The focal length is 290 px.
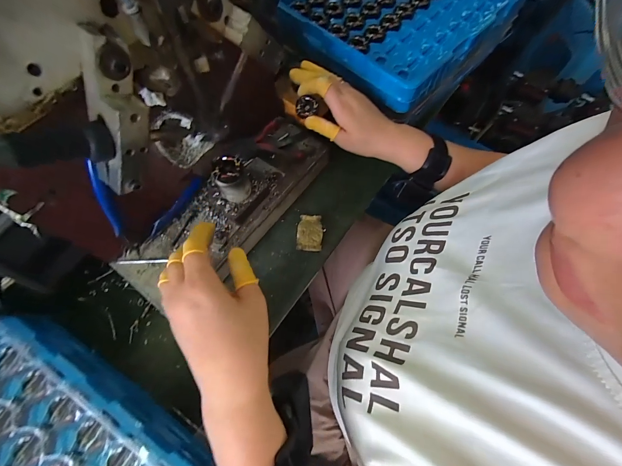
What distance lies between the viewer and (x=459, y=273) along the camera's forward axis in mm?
236

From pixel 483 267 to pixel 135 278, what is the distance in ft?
1.153

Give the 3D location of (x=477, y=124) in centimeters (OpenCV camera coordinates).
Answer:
(54.7, -35.9, 94.0)

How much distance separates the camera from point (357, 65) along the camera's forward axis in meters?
0.401

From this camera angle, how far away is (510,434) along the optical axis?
148mm

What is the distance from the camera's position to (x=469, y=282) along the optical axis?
223 mm

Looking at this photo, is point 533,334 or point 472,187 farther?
point 472,187

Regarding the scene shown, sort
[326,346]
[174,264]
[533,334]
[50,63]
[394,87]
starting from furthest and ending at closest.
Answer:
[326,346] > [394,87] > [174,264] > [533,334] > [50,63]

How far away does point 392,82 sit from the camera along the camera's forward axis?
1.244 feet

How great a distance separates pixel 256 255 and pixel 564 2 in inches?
60.01

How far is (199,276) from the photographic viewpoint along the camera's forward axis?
218 millimetres

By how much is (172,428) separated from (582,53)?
1.709m

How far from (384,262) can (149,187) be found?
277 mm

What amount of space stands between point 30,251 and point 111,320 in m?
0.128

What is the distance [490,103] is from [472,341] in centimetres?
99.8

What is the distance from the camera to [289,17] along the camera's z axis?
0.428m

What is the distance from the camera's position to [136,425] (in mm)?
261

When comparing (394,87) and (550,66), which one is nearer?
(394,87)

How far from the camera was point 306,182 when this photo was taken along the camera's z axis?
1.316 ft

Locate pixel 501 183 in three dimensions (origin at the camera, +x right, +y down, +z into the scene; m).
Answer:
(0.182, -0.047, 0.273)

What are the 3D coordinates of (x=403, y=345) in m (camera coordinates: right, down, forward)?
(0.076, 0.093, 0.235)

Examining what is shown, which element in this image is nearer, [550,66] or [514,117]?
[514,117]

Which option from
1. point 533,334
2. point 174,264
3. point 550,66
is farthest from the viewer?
point 550,66
